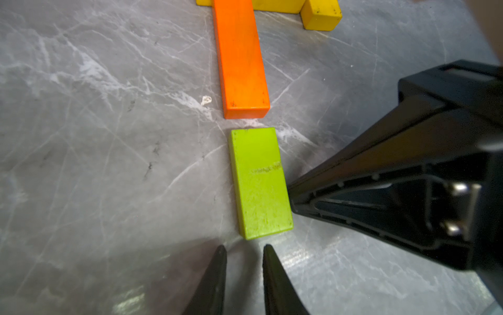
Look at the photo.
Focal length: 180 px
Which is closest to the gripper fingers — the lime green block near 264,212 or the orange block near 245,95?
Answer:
The lime green block.
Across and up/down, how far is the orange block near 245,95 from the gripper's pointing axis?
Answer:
Left: 0.1 cm; up: 6.9 cm.
